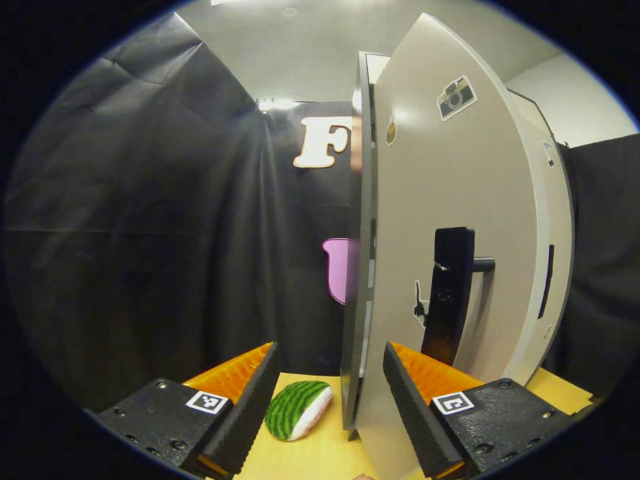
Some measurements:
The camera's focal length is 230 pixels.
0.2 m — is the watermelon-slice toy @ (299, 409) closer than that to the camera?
No.

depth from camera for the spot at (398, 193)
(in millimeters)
About 252 mm.

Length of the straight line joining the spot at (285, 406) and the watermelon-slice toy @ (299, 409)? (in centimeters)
About 3.9 cm.

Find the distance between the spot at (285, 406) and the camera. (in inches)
About 16.1 in.

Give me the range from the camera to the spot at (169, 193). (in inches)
About 17.6 in.

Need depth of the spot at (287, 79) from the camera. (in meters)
About 0.822 m.

